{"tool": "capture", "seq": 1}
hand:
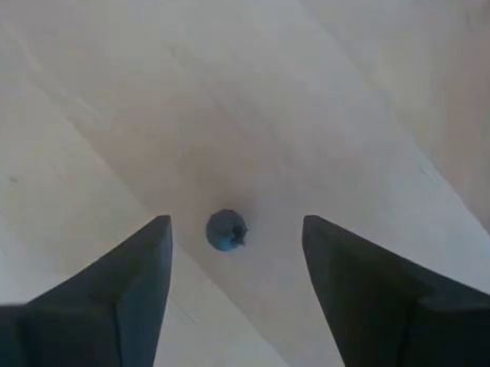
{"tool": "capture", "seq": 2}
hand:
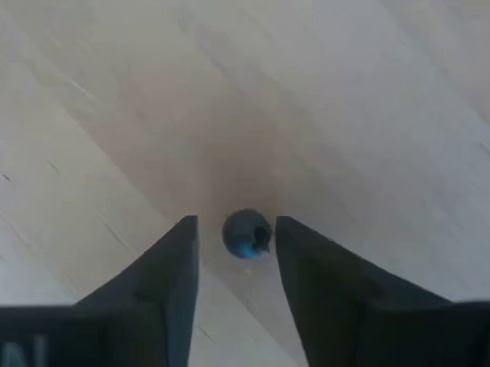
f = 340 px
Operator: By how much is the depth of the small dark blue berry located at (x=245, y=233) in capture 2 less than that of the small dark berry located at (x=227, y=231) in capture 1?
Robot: 0.8 inches
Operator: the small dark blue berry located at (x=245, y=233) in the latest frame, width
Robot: 0.6 inches
